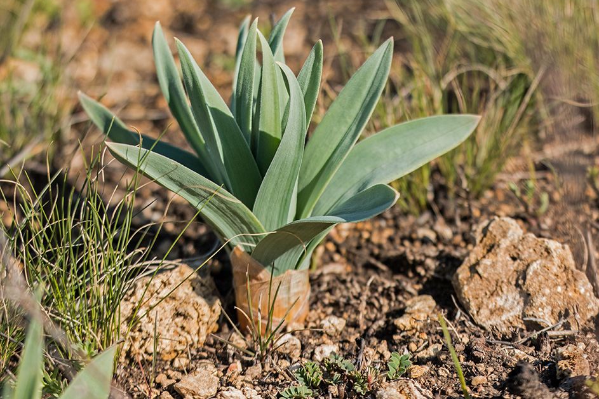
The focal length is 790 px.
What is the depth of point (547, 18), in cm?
61.1
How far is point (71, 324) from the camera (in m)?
0.437
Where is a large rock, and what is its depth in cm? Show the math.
Location: (521, 280)
Edge pixels: (464, 263), (598, 304)
Apparent span = √((598 - 464)² + (304 - 263)²) = 140 px
Real span ≈ 8.7 cm
Depth = focal length × real span / apparent span = 790 × 8.7 / 140 = 49.1 cm
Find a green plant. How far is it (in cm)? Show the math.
Location: (275, 154)
Edge pixels: (91, 117), (464, 138)
Apparent span = √((464 - 91)² + (138 - 117)²) = 374 px
Real span ≈ 21.5 cm
Depth = focal length × real span / apparent span = 790 × 21.5 / 374 = 45.4 cm
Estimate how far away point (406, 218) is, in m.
0.585
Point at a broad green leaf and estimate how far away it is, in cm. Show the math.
Location: (342, 127)
Edge pixels: (296, 216), (391, 39)
Apparent span = √((391 - 296)² + (216 - 39)²) = 201 px
Real span ≈ 11.6 cm
Depth = focal length × real span / apparent span = 790 × 11.6 / 201 = 45.6 cm
